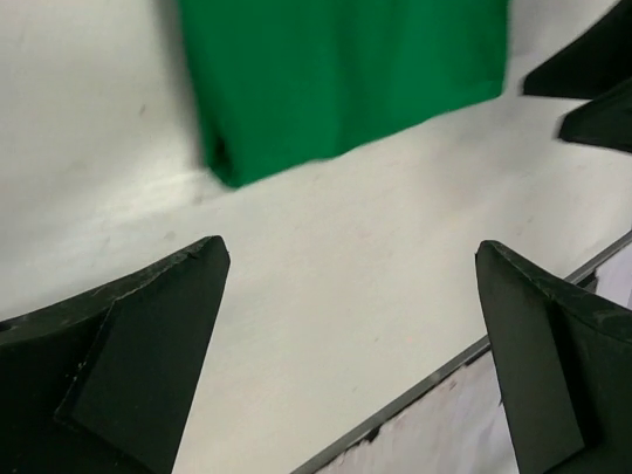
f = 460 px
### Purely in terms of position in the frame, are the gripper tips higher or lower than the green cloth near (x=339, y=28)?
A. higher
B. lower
B. lower

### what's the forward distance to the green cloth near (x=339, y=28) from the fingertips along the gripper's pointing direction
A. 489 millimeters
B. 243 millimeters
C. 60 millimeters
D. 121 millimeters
D. 121 millimeters

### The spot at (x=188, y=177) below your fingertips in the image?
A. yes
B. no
B. no

